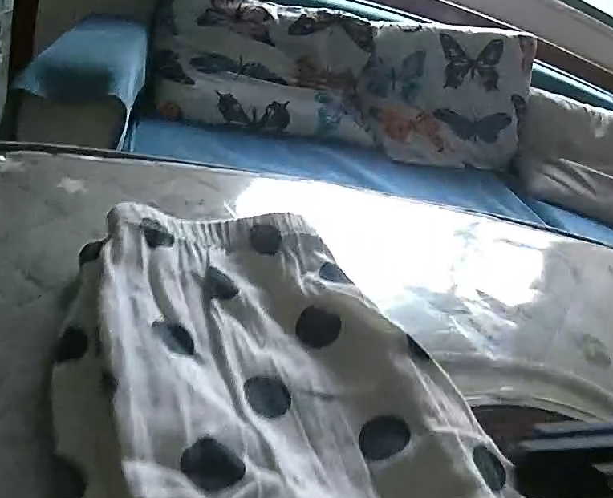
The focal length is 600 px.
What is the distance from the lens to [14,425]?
0.639 ft

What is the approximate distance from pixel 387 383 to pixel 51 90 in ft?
3.260

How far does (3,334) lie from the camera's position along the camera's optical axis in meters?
0.235

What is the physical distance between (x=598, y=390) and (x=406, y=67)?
4.989 feet

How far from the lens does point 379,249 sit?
399mm

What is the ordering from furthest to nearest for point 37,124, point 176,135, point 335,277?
1. point 176,135
2. point 37,124
3. point 335,277

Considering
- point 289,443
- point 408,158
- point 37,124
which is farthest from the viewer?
point 408,158

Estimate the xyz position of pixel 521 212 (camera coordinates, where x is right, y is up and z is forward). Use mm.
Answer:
(588, 119, 1586)

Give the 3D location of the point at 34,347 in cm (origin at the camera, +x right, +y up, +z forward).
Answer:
(-11.4, -3.9, 23.3)

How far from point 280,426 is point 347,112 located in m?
1.528

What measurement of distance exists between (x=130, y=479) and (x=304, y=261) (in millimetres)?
158

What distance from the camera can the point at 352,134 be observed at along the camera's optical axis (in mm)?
1640

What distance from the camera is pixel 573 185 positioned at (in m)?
1.787

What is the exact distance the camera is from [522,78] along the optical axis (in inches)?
70.60

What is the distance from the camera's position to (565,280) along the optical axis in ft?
1.482

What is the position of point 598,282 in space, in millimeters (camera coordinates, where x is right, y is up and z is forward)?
(251, -18, 474)

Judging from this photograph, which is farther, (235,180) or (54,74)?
(54,74)

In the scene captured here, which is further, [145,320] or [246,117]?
[246,117]

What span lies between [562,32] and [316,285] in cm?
270.1

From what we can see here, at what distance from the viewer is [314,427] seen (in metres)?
0.226

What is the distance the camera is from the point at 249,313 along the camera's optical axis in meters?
0.268

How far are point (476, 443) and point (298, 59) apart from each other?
1.532 metres
